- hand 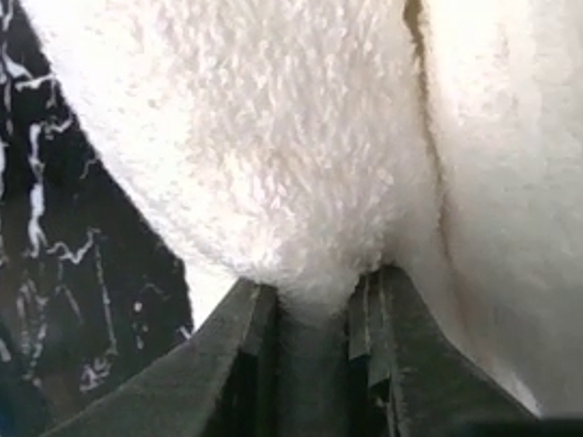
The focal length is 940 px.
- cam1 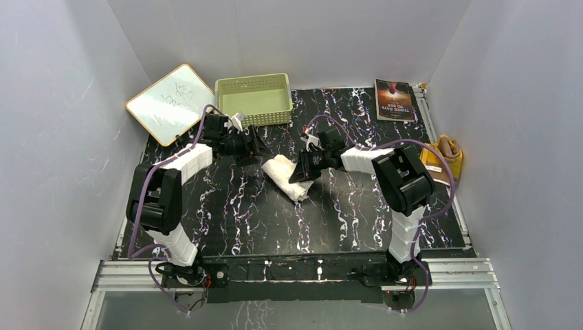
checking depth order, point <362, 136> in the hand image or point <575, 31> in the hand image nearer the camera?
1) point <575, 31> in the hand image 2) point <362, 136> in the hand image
1) point <575, 31> in the hand image

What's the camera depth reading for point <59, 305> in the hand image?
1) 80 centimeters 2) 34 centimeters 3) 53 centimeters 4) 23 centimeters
2) 34 centimeters

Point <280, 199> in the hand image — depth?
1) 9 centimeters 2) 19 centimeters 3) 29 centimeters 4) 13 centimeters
4) 13 centimeters

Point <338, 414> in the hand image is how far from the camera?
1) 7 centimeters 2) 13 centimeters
2) 13 centimeters

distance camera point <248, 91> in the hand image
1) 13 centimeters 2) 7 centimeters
1) 13 centimeters

